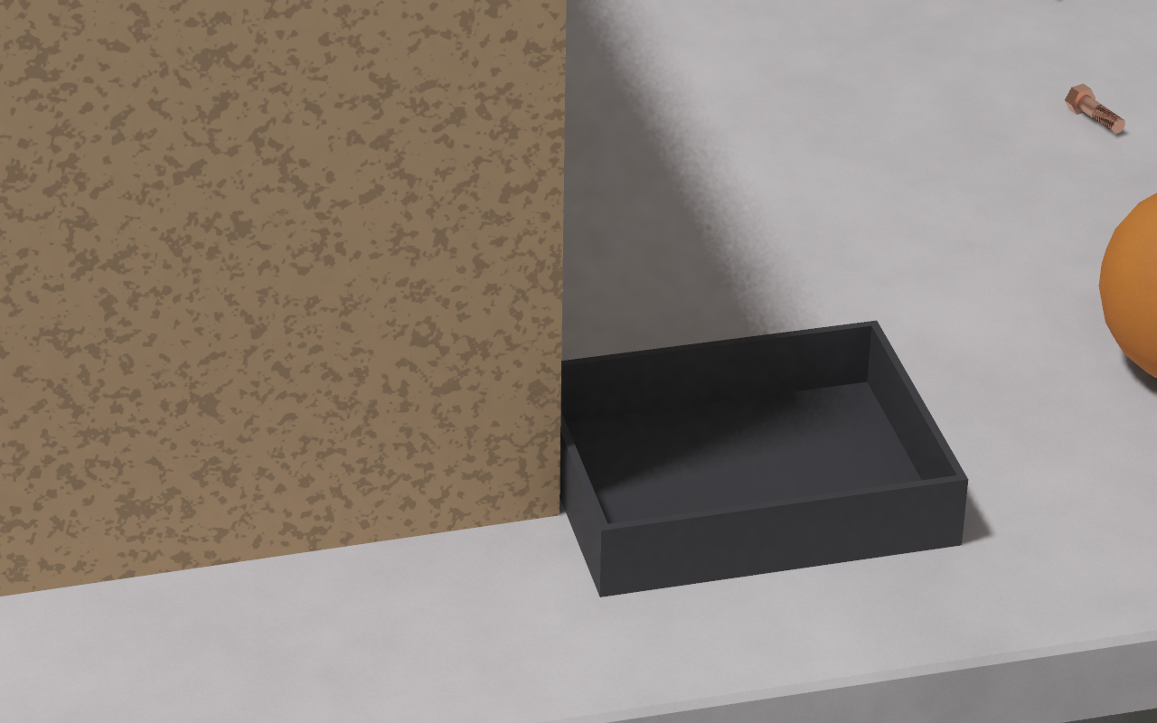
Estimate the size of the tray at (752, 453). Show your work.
Actual span ≈ 11.5 cm
Edges: (559, 482), (939, 427)
Span in the image = √((939 − 559)² + (482 − 427)²) = 384 px
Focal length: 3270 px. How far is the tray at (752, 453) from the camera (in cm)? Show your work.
Depth = focal length × actual span ÷ span in the image = 3270 × 11.5 ÷ 384 = 97.9 cm
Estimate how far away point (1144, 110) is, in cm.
118.5
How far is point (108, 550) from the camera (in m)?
0.946
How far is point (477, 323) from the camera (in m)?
0.934
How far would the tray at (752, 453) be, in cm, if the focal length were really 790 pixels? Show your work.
Depth = focal length × actual span ÷ span in the image = 790 × 11.5 ÷ 384 = 23.7 cm
